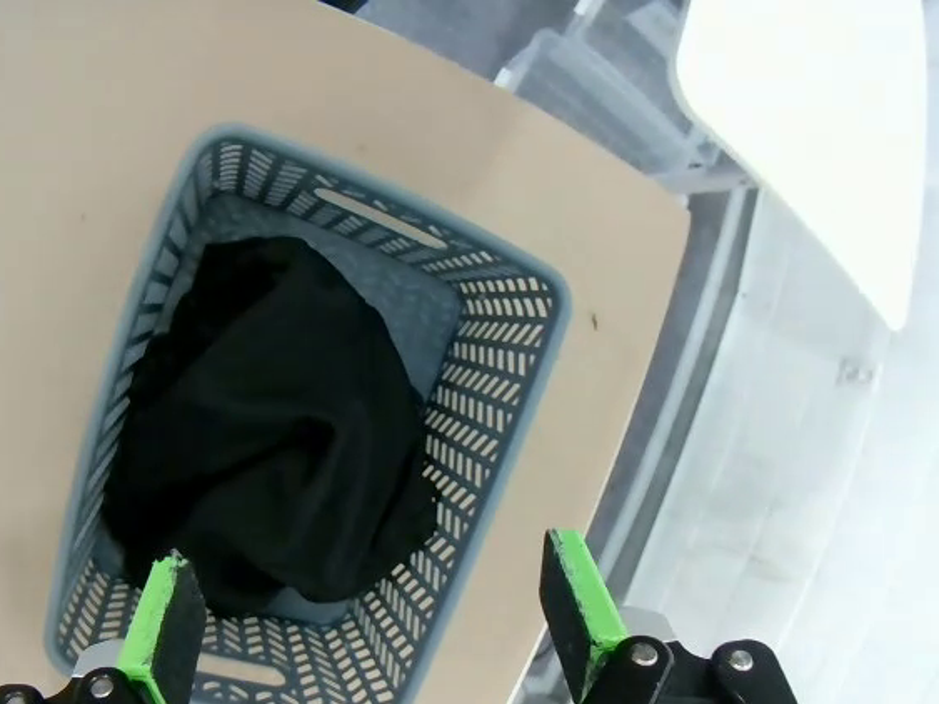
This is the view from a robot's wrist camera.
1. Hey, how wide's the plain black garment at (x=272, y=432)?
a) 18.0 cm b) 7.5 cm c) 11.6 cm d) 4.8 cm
a
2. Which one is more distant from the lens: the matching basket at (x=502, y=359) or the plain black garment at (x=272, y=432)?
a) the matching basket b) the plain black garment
a
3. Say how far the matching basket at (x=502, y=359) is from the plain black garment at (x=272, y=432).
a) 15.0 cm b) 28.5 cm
a
